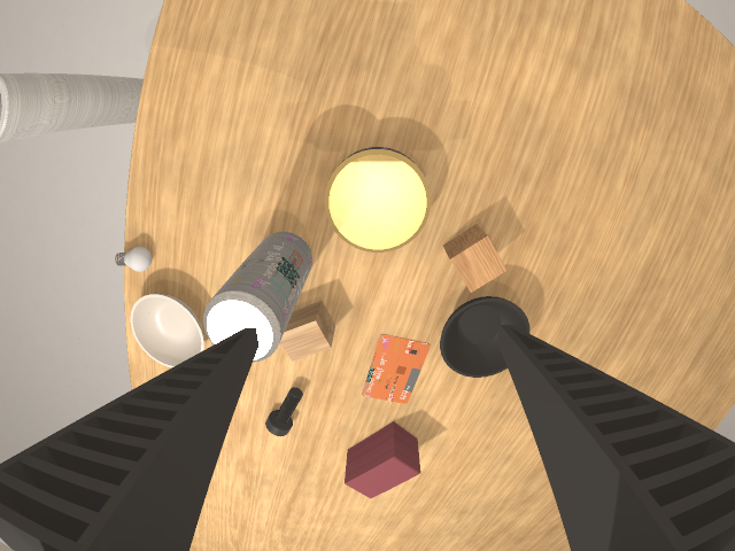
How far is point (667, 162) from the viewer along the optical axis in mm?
294

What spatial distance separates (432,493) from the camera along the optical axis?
488mm

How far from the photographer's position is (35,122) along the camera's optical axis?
322 mm

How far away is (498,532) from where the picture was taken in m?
0.544

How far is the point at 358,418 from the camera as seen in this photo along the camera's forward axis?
16.80 inches

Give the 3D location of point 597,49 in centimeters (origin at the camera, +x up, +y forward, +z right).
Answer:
(20.8, 25.9, 21.2)

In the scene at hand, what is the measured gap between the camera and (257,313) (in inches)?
8.67

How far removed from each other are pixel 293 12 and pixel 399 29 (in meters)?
0.091

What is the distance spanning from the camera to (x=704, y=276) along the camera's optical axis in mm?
341

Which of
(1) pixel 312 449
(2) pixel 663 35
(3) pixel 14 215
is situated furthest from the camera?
(3) pixel 14 215

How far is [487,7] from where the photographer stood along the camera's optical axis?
9.98 inches

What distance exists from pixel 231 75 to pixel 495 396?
0.434 metres

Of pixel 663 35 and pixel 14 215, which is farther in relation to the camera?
pixel 14 215

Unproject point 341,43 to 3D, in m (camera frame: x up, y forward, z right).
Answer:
(0.193, 0.272, -0.021)

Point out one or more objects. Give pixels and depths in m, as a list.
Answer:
- can [377,200]: 0.291 m
- bowl [479,335]: 0.372 m
- block [474,257]: 0.304 m
- bulb [134,258]: 0.327 m
- card [395,369]: 0.395 m

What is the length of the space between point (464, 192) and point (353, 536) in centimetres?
58.6

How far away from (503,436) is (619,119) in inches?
15.54

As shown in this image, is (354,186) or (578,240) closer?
(354,186)
